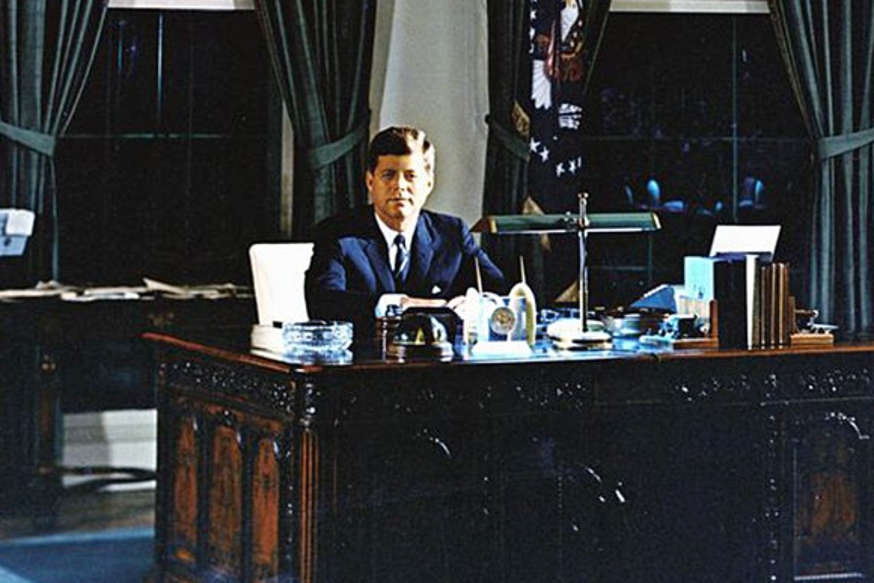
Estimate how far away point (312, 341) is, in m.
4.977
